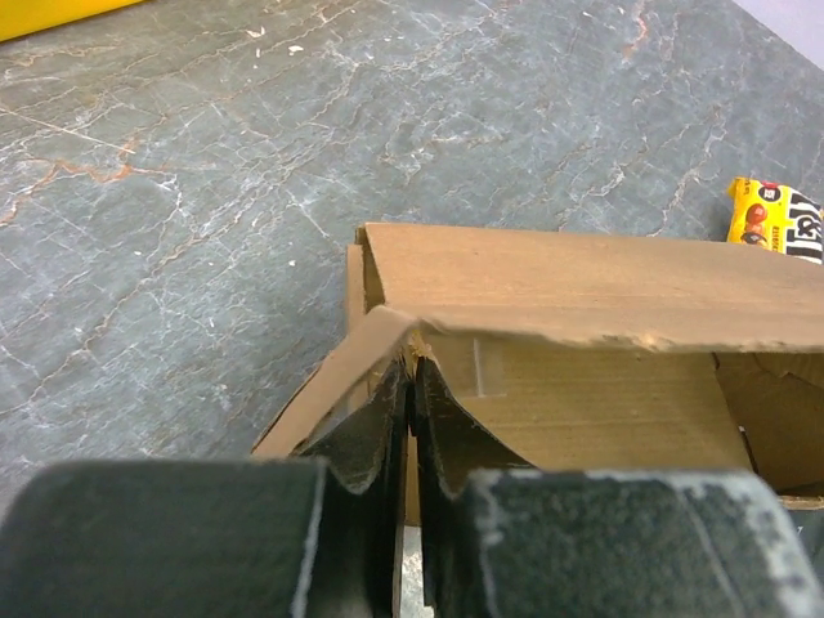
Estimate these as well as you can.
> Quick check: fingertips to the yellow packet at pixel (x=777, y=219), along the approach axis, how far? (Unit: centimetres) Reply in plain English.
The axial distance from the jaws to the yellow packet at pixel (x=777, y=219) is 15.3 cm.
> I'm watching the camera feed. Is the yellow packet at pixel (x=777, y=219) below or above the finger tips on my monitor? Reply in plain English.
The yellow packet at pixel (x=777, y=219) appears above the finger tips in the photo.
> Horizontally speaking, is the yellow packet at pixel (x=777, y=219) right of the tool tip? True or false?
True
